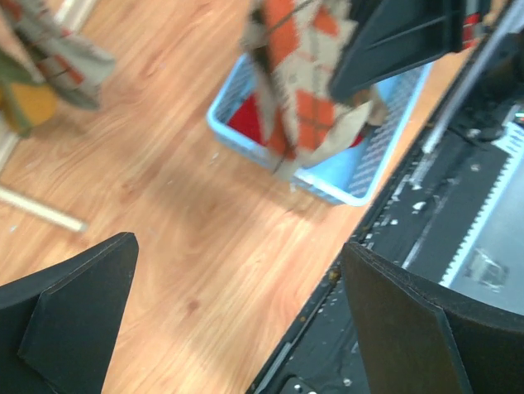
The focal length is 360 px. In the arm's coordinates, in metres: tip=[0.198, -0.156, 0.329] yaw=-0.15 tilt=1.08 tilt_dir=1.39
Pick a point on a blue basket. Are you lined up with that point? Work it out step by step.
Blue basket: at (342, 179)
Where the gripper would land if lowered vertically: (222, 263)
Gap right in the image ~ 0.161 m
Gap up in the image ~ 0.117 m
Image right, in the arm's axes = (cos(yaw), sin(yaw)) = (cos(-0.15), sin(-0.15)) = (0.989, -0.149)
Image up, in the arm's axes = (-sin(yaw), cos(yaw)) = (0.149, 0.989)
Move = gap right * image right + gap up * image up = 0.161 * (0.989, -0.149) + 0.117 * (0.149, 0.989) = (0.177, 0.092) m
New position = tip + move = (0.198, -0.156) + (0.177, 0.092) = (0.375, -0.064) m
Length of the move = sqrt(0.177**2 + 0.092**2) = 0.199 m
Lined up (within 0.02 m)? 0.199 >= 0.02, so no
